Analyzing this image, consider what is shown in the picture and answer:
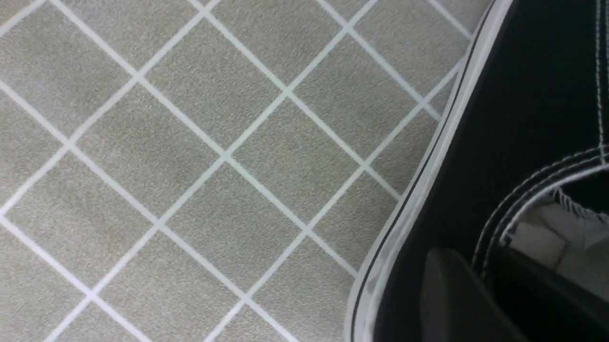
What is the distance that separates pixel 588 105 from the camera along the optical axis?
0.451 feet

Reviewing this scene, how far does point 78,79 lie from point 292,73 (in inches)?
3.42

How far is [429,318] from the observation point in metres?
0.106

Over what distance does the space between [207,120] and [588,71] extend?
0.140 metres

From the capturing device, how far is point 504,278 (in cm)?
10.3

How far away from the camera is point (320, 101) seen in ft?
0.622

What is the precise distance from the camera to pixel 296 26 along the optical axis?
0.620ft

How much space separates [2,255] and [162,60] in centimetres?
9.9

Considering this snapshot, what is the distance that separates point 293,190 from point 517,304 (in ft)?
0.351

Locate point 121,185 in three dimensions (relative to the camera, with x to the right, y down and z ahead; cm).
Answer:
(-7.5, 0.4, 17.5)

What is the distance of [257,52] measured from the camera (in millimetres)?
186

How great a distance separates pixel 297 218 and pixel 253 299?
0.128 ft

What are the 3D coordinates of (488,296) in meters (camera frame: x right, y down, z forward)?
(0.039, 0.026, 0.093)

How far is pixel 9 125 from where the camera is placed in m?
0.169

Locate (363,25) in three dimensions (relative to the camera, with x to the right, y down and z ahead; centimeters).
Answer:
(2.6, -6.8, 19.4)

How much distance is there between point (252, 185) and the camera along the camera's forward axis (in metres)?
0.184

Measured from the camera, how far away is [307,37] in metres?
0.189

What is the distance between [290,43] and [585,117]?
0.115 metres
